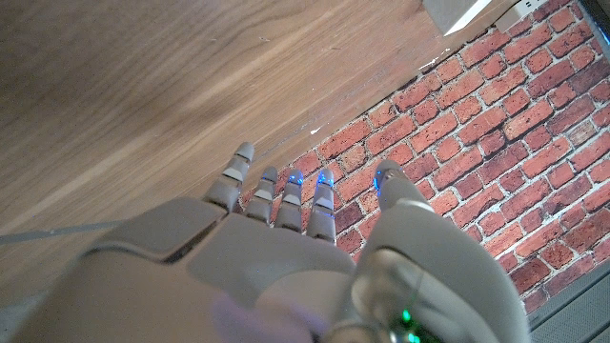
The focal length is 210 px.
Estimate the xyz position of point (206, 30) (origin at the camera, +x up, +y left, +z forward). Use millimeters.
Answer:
(90, 67, 139)

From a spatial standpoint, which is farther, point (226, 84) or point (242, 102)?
point (242, 102)

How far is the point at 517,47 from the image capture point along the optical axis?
738mm

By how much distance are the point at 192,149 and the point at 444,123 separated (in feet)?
2.530

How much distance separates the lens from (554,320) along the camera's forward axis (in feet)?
4.395

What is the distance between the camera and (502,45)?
73.8 cm

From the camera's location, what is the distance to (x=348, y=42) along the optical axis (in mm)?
260

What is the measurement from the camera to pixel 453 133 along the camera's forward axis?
2.350 ft

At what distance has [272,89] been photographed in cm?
24.7

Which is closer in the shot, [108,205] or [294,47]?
[294,47]

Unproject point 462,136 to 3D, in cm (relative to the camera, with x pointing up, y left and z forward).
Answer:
(13.1, -52.1, 71.6)

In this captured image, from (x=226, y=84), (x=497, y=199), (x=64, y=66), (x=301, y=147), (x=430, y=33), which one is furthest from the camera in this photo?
(x=497, y=199)

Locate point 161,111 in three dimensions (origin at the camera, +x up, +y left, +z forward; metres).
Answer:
(0.051, 0.123, 0.176)

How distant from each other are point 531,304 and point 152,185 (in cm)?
106.8

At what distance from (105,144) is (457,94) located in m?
0.903

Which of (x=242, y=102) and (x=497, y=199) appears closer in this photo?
(x=242, y=102)

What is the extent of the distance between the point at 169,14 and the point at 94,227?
274mm

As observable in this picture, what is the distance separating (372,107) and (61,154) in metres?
0.719

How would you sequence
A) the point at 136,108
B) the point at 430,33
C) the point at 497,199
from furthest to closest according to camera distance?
the point at 497,199, the point at 430,33, the point at 136,108

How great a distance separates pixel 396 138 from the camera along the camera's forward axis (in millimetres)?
711

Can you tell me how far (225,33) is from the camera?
14.9 cm

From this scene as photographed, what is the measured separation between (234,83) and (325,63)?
126 millimetres

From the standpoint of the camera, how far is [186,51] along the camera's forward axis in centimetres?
14.3
